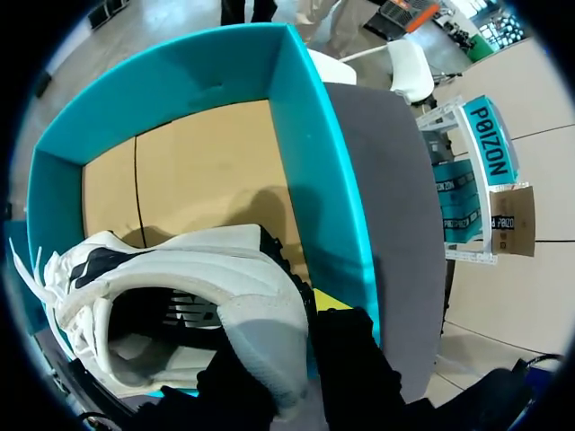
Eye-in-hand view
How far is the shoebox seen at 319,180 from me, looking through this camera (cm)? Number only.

14.6

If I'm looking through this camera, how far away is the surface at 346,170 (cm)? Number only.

11.2

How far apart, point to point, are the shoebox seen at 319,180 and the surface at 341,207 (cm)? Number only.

3.5

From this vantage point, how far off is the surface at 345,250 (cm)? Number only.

13.2

